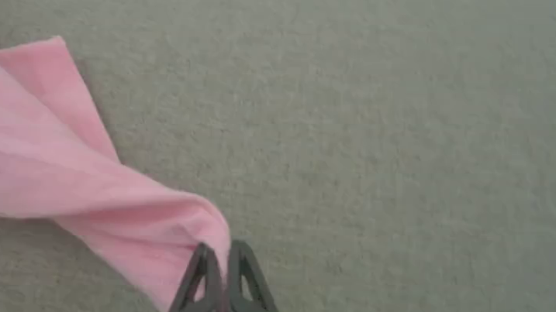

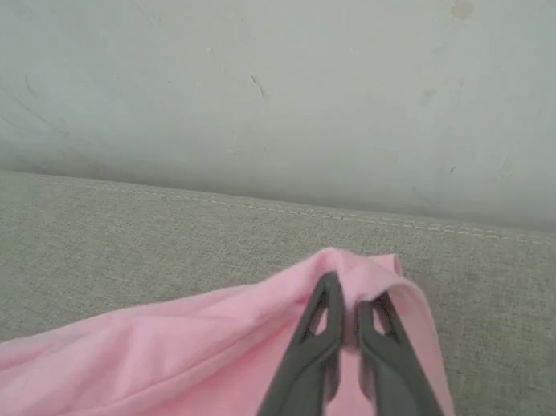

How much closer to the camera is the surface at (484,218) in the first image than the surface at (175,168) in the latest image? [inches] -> 8.7 inches
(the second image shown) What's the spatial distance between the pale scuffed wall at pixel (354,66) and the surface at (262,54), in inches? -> 2.2 inches
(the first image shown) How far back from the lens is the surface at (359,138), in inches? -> 7.6 inches
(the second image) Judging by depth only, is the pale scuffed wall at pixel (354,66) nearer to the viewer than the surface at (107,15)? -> yes
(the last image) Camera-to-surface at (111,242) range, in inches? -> 9.7 inches
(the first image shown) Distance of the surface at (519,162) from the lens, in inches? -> 8.2 inches
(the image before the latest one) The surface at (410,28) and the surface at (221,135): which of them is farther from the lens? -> the surface at (410,28)
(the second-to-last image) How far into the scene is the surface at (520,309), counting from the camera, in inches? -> 6.2 inches
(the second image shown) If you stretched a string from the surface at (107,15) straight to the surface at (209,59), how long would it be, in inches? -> 2.5 inches
